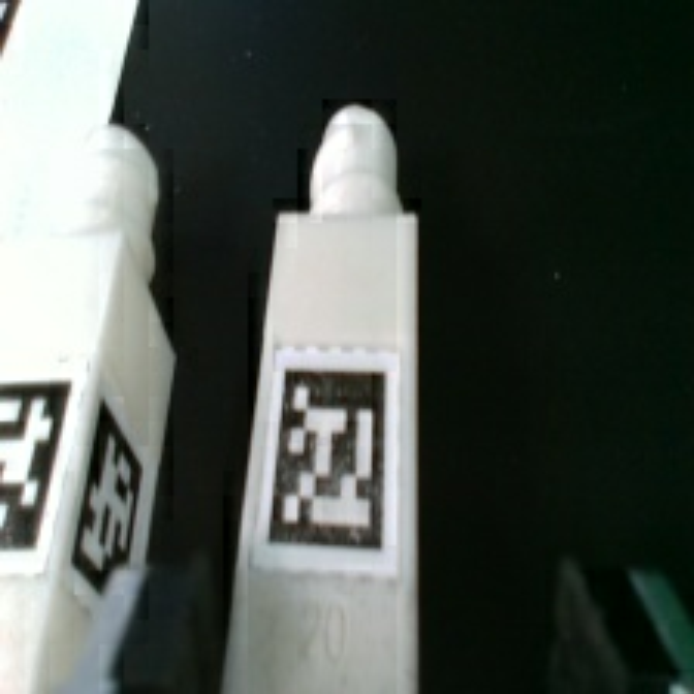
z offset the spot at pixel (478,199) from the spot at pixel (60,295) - 4 cm
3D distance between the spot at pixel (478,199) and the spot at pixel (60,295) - 11 cm
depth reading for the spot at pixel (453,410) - 13 cm
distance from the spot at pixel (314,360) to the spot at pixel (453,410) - 5 cm
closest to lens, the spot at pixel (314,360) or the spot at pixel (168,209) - the spot at pixel (314,360)
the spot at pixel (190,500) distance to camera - 12 cm
